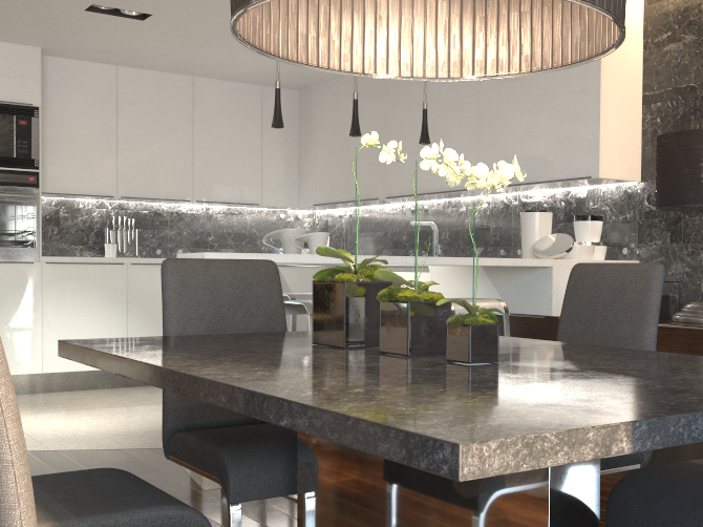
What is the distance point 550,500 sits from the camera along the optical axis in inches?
58.5

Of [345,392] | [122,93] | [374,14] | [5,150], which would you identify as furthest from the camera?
[122,93]

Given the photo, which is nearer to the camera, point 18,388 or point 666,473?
point 666,473

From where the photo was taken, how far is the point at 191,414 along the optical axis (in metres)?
2.73

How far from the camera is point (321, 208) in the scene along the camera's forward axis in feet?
27.3

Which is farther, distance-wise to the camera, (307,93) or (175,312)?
(307,93)

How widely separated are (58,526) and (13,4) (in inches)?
193

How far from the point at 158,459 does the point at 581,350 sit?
119 inches

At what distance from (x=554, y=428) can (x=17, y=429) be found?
1.88 ft

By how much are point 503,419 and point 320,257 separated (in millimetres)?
3173

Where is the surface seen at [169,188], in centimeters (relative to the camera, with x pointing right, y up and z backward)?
(-146, 60, -772)

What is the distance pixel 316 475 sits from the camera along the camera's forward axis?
2.17 metres

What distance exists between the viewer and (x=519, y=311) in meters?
5.21

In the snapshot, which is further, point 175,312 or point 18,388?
point 18,388

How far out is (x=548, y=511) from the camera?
1486 mm

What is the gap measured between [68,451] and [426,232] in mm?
3326

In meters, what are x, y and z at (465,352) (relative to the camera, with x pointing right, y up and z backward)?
(0.22, -0.17, -1.74)

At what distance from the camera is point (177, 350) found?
2.04 meters

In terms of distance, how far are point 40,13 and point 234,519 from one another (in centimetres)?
463

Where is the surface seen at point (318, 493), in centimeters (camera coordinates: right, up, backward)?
(-8, -54, -216)

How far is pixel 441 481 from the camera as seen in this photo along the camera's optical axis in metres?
1.74

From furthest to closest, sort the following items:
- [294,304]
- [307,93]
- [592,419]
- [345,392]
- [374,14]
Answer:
[307,93] → [294,304] → [374,14] → [345,392] → [592,419]

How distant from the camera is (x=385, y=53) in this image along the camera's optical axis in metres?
2.08
